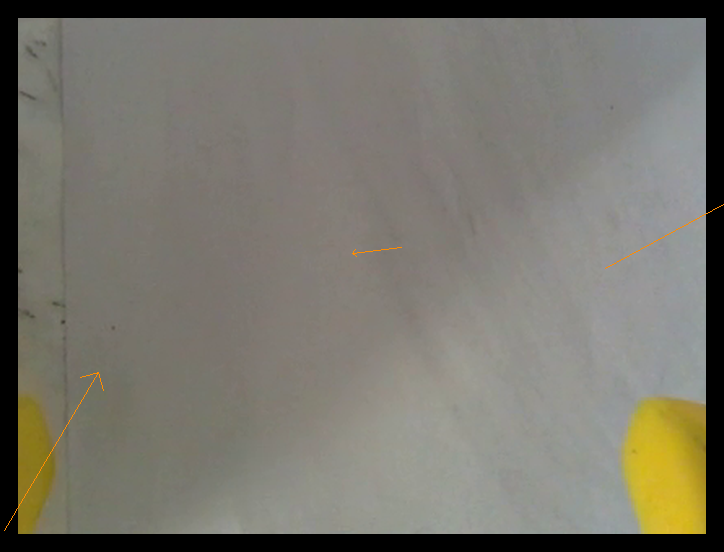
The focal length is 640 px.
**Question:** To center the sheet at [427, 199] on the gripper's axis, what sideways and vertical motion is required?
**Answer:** right 1.6 cm; up 2.1 cm

